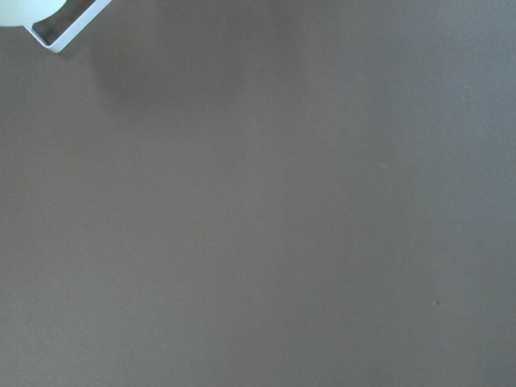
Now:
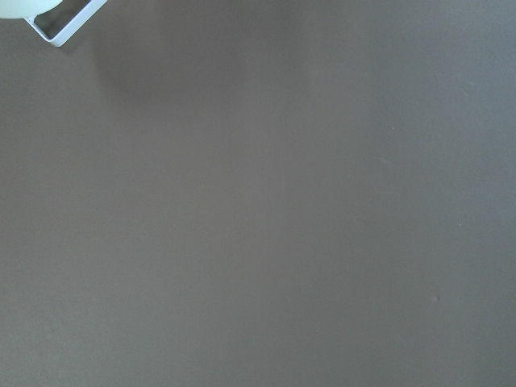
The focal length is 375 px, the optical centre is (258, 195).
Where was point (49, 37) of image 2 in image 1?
[48, 43]
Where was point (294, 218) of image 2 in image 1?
[293, 223]
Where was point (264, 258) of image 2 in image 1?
[262, 263]
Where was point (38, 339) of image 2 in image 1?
[37, 345]
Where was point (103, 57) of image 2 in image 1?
[102, 63]
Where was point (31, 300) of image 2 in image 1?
[30, 306]
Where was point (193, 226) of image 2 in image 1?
[191, 232]
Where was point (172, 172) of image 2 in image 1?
[170, 178]
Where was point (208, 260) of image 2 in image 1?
[207, 266]
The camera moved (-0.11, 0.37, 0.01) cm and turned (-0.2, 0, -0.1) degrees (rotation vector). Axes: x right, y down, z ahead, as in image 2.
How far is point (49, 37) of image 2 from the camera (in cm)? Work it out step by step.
In image 1: (48, 43)
Lens distortion: small
Without the rotation = (48, 43) rotated by (0.2, 0, 0.1) degrees = (48, 41)
Parallax in y = 41 − 37 = 4 px, too small to triangulate
Estimated depth ≈ 34.4 cm
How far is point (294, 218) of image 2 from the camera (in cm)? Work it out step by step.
In image 1: (293, 223)
Lens distortion: small
Without the rotation = (293, 223) rotated by (0.2, 0, 0.1) degrees = (293, 222)
Parallax in y = 222 − 218 = 4 px, too small to triangulate
Estimated depth ≈ 36.6 cm
